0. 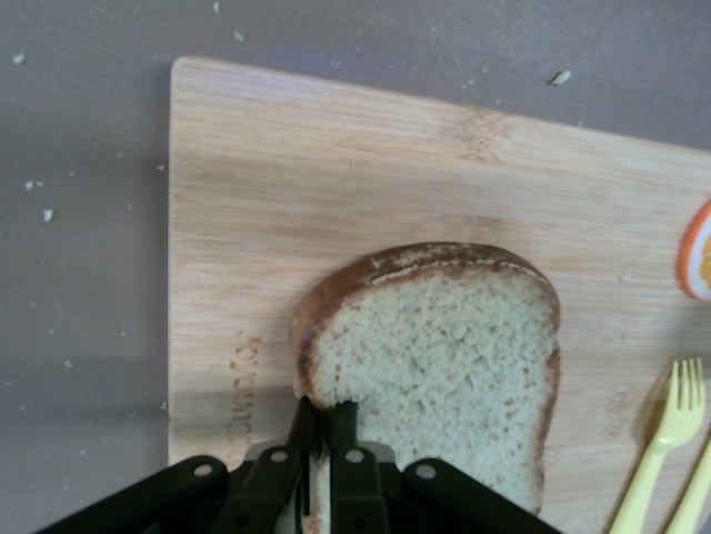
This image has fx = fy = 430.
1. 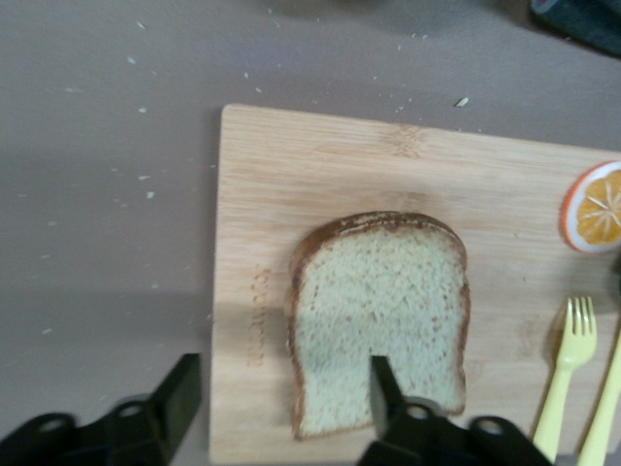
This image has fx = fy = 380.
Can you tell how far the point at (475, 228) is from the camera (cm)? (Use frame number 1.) About 22.5 cm.
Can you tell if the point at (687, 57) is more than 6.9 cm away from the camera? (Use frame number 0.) Yes.
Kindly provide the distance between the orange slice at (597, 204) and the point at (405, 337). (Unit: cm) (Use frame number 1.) About 14.1 cm.
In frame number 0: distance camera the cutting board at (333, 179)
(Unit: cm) About 14.0 cm.
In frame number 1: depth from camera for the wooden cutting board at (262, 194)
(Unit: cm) About 20.2 cm.
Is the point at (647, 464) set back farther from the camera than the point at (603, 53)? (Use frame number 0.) Yes.
